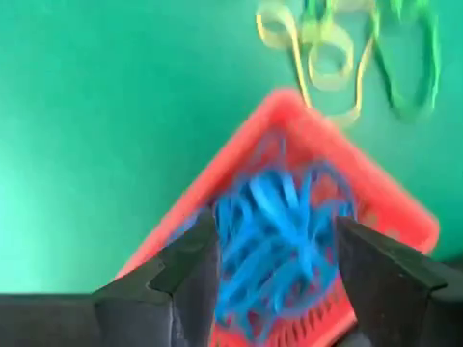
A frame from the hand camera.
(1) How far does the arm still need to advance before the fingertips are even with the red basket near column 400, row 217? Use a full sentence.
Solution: The forward offset of the red basket near column 400, row 217 from the gripper's fingertips along the gripper's pointing direction is 5.8 centimetres.
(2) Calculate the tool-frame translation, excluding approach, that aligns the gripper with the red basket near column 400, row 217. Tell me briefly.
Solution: Move 7.3 centimetres to the right and 2.8 centimetres down.
